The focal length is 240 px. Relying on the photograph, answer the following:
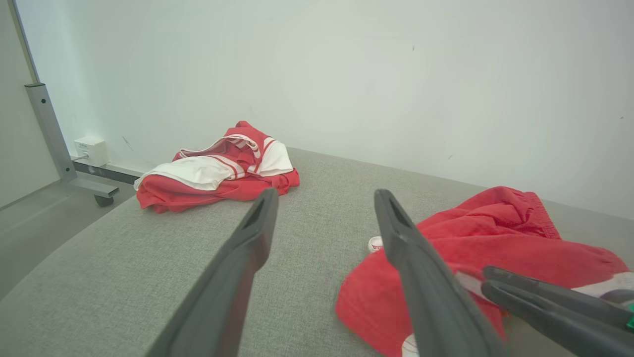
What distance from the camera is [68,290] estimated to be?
211mm

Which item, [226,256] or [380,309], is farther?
[380,309]

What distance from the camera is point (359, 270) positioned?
0.210 m

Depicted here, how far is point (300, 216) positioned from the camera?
1.045 feet

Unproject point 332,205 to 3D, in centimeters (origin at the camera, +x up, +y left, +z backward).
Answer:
(-2.6, -2.2, -34.6)

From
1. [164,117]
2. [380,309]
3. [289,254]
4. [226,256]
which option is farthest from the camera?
[164,117]

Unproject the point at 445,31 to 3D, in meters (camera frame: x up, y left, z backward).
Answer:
(0.364, -0.301, -0.549)

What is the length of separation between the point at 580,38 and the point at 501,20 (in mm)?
188

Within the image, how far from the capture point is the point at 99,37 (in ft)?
2.249

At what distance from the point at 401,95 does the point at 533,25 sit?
1.044 ft

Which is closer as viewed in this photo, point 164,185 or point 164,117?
point 164,185

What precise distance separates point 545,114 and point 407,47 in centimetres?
39.1

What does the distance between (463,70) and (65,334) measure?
31.43 inches

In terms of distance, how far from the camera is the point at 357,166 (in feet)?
1.596

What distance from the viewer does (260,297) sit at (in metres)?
0.224

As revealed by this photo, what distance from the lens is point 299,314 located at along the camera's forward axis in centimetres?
21.7

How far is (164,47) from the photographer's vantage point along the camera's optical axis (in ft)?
2.196
